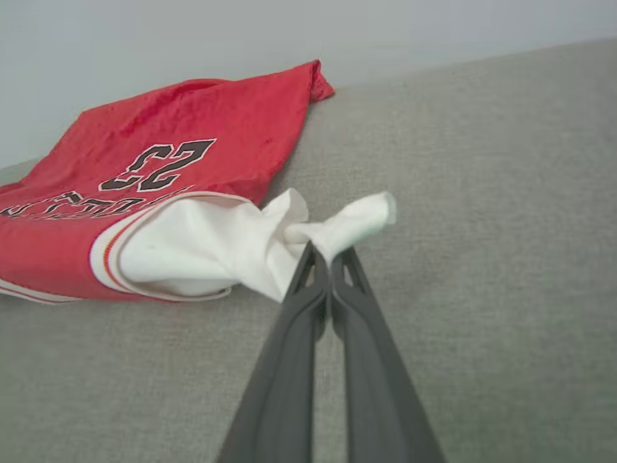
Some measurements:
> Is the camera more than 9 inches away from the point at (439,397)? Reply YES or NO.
NO
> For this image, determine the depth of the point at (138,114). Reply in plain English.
The point at (138,114) sits about 14.3 inches away.
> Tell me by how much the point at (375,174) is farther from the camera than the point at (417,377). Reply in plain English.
Looks like 3.0 inches.
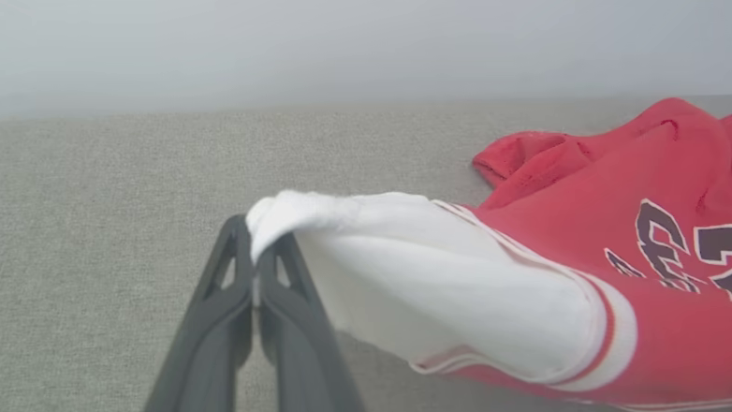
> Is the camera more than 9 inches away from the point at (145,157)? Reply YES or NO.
YES
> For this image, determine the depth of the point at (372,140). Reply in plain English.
The point at (372,140) sits about 15.8 inches away.
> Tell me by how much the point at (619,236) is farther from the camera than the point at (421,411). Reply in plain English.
Looks like 3.2 inches.
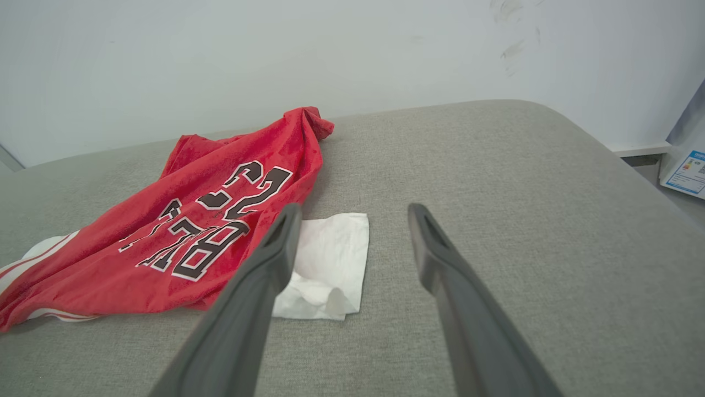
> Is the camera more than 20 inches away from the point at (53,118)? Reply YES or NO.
YES
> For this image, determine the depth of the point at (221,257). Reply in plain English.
The point at (221,257) sits about 8.6 inches away.
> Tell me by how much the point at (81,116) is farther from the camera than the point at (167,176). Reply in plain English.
Looks like 14.0 inches.
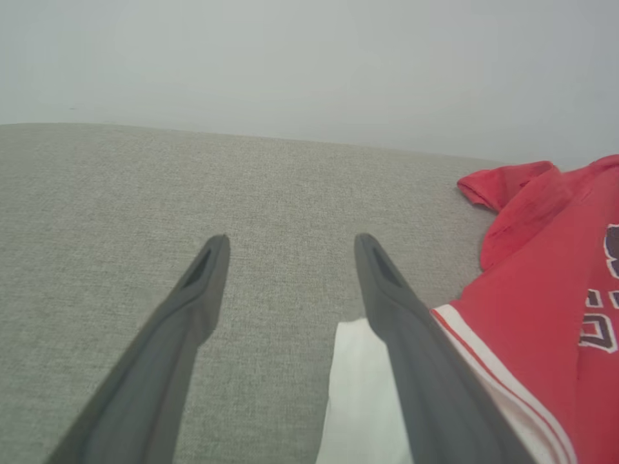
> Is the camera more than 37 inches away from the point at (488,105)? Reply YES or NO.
NO
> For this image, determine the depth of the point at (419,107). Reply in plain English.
The point at (419,107) sits about 21.1 inches away.
